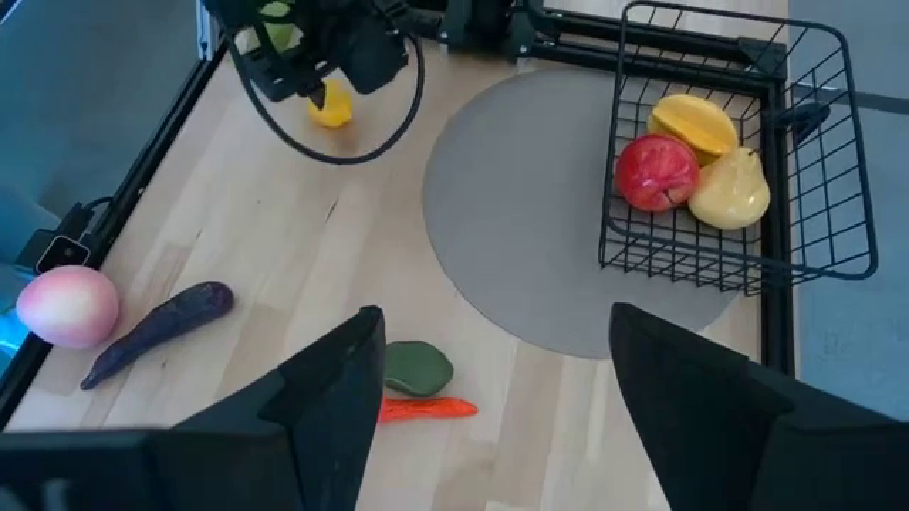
### Reading the photo as a north-up map, which of the red toy apple or the green fruit at (418, 364) would you reach first when walking in from its northern edge?
the red toy apple

### Would shifting the red toy apple a little to the right in the picture bring it closer to the green fruit at (418, 364) there?
no

### Going left to right through the image, is the red toy apple the first of the green fruit at (418, 364) and the red toy apple you would count?
no

